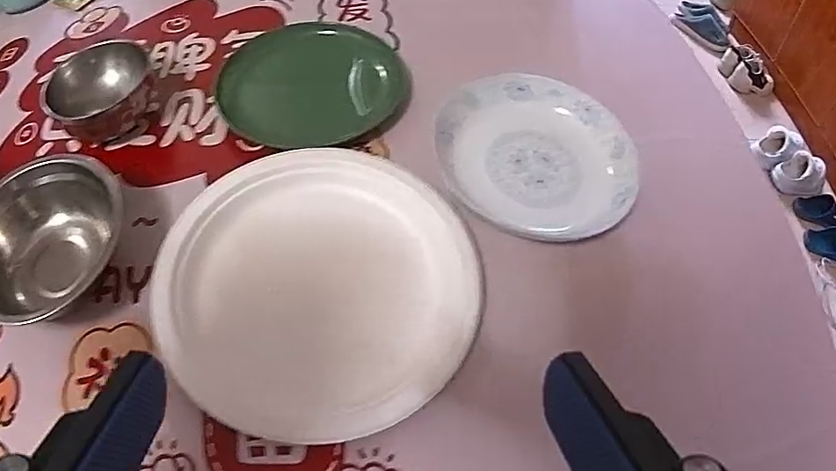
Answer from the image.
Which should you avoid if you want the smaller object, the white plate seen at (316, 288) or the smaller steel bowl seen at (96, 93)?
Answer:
The white plate
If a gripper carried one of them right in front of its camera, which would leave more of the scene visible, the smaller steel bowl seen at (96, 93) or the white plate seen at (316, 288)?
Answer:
The smaller steel bowl
